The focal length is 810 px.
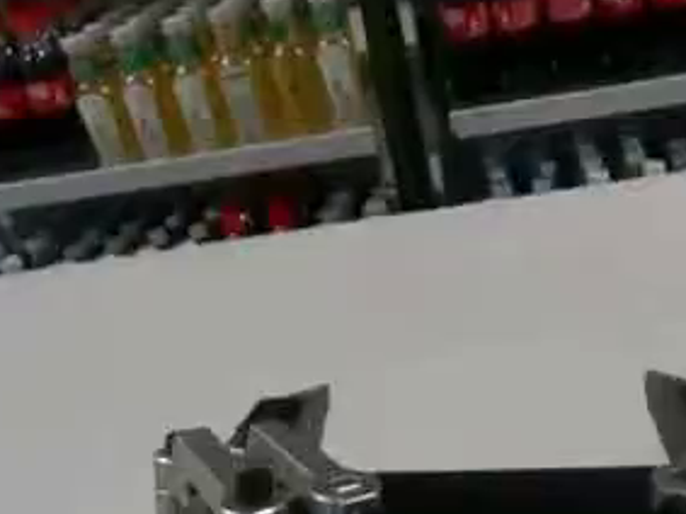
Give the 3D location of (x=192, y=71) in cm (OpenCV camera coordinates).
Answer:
(-20.5, -26.1, 116.8)

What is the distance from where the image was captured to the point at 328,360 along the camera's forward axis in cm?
48.0

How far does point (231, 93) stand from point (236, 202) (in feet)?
0.67

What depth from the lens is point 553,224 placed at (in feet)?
1.87

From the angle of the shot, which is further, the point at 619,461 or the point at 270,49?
the point at 270,49

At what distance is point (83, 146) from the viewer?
1.26 metres

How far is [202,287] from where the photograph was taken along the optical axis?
61.4 centimetres

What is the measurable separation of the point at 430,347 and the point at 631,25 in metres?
0.75

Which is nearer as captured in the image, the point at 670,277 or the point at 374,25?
the point at 670,277

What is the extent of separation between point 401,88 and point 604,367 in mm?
671

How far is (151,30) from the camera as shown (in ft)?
3.95

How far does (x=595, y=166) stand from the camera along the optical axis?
114.9 cm

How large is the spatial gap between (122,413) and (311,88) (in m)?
0.74

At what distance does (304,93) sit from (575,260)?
0.71 m

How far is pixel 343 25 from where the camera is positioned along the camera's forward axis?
1118mm

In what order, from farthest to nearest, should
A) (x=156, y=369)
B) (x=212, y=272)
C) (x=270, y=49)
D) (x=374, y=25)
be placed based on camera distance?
(x=270, y=49) → (x=374, y=25) → (x=212, y=272) → (x=156, y=369)

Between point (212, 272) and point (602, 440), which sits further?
point (212, 272)

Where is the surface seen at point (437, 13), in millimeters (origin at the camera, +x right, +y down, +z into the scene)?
(129, -329, 1071)

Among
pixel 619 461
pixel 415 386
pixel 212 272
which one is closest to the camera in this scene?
pixel 619 461

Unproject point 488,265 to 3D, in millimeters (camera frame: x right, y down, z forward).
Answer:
(100, 6, 540)

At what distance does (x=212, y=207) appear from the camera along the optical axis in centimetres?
140.7

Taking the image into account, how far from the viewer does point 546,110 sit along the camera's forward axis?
106.3 cm

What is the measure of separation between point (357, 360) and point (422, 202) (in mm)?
616
